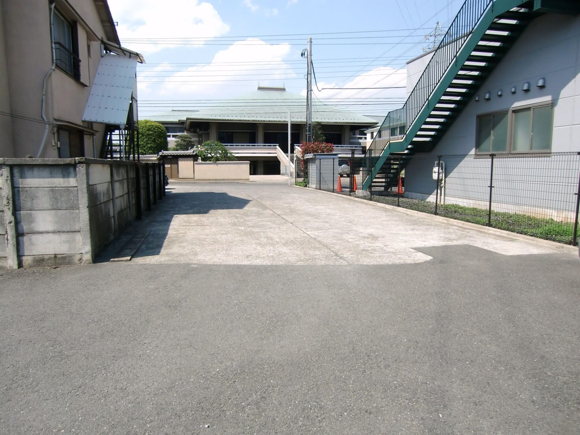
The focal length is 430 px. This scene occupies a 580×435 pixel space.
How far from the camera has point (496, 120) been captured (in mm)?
13344

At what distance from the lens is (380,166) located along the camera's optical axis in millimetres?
17766

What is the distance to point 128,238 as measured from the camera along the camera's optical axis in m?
9.44

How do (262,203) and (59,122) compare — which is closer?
(59,122)

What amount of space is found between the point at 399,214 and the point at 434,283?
749 cm

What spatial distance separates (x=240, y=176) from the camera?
127 ft

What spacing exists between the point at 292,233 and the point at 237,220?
2.45 meters

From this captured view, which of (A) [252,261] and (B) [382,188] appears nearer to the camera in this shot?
(A) [252,261]

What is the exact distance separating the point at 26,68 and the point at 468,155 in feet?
40.8

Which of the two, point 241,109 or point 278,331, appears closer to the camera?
point 278,331

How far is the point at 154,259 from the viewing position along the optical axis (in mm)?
7617

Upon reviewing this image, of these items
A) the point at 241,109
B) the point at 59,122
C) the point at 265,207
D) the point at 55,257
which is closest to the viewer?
the point at 55,257

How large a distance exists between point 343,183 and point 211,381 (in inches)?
927

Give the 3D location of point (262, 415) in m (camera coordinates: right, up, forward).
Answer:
(-0.19, -1.40, 3.05)

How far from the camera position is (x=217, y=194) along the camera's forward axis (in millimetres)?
21391

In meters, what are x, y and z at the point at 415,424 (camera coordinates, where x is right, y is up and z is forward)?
(0.86, -1.41, 2.95)

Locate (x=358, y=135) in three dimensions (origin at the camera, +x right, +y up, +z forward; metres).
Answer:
(9.49, 11.29, 59.62)

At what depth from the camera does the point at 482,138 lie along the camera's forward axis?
1393cm

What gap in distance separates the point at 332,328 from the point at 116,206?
21.5 feet

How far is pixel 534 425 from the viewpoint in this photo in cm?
293

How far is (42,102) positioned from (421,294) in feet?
32.6

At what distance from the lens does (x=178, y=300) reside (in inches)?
214

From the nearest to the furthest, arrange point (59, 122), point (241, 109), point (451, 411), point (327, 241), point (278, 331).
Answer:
1. point (451, 411)
2. point (278, 331)
3. point (327, 241)
4. point (59, 122)
5. point (241, 109)
